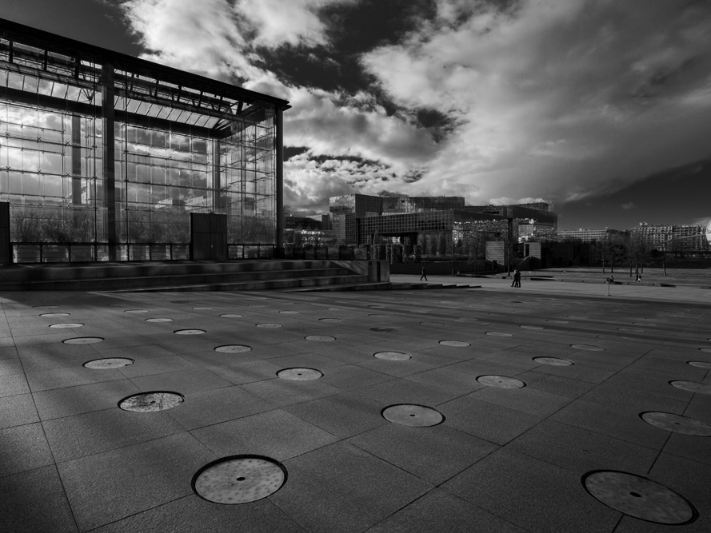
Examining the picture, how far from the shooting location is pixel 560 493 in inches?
110

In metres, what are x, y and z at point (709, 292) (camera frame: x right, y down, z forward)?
(26.17, 1.91, 31.14)

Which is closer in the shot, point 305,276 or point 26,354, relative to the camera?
point 26,354

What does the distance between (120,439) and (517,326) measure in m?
9.24

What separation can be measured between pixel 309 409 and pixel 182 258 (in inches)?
1080

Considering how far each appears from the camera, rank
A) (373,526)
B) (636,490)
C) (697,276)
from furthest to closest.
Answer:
(697,276)
(636,490)
(373,526)

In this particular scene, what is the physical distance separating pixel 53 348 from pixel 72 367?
4.14 feet

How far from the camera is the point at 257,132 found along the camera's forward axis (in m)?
34.6

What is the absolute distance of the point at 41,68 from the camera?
2642cm

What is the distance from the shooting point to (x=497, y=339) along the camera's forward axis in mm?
8276

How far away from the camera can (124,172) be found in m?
28.7

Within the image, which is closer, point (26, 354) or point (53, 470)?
point (53, 470)

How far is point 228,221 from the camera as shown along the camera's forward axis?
32.0 m

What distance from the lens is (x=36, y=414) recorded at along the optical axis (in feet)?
12.0

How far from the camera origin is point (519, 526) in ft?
8.05

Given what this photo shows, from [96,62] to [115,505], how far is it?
108ft

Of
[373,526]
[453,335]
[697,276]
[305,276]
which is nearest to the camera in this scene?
[373,526]

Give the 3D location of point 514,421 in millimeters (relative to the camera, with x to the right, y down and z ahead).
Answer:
(1533, 1500, 3988)

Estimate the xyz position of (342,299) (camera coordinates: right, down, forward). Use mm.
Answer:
(-517, 1288, 15913)

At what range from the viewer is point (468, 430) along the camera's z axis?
3732mm

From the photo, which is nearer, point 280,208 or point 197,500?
point 197,500

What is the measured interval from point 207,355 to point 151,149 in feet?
99.5

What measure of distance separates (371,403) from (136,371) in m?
3.04
